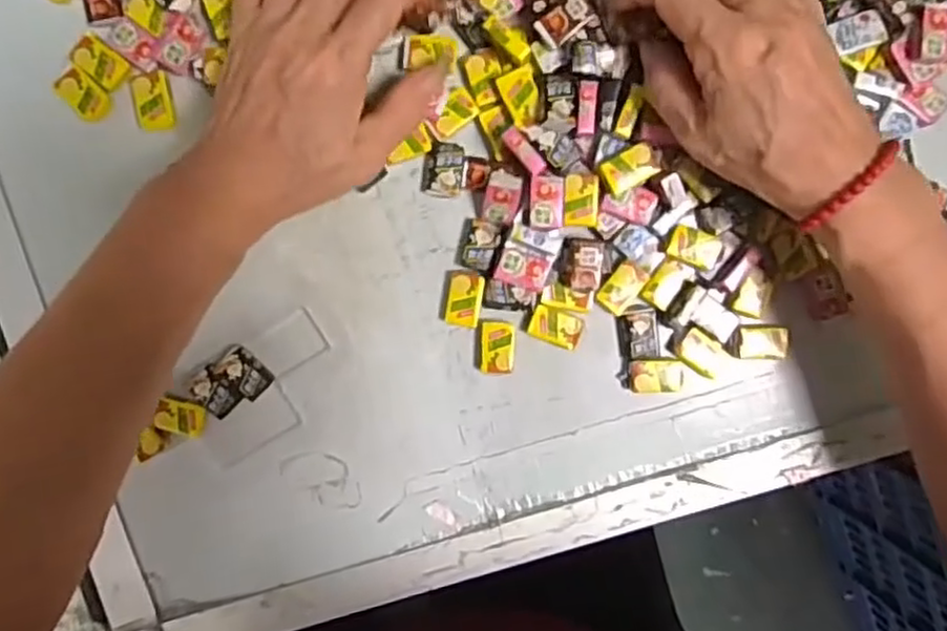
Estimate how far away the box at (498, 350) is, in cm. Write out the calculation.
Endpoints: (495, 320), (495, 374)
Physical span ≈ 2.8 cm
Span in the image = 374 - 320 = 54 px
Focal length ≈ 730 px
Depth = focal length × physical span / span in the image = 730 × 2.8 / 54 = 37.9 cm
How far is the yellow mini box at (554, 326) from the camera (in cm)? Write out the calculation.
Endpoints: (527, 316), (581, 335)
Physical span ≈ 2.9 cm
Span in the image = √((581 - 527)² + (335 - 316)²) = 57 px
Depth = focal length × physical span / span in the image = 730 × 2.9 / 57 = 37.1 cm
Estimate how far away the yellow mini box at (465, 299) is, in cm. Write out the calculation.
Endpoints: (467, 270), (457, 326)
Physical span ≈ 2.9 cm
Span in the image = √((467 - 457)² + (326 - 270)²) = 57 px
Depth = focal length × physical span / span in the image = 730 × 2.9 / 57 = 37.1 cm
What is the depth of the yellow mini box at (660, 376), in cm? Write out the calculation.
Endpoints: (627, 377), (685, 375)
Physical span ≈ 3.0 cm
Span in the image = √((685 - 627)² + (377 - 375)²) = 58 px
Depth = focal length × physical span / span in the image = 730 × 3.0 / 58 = 37.8 cm
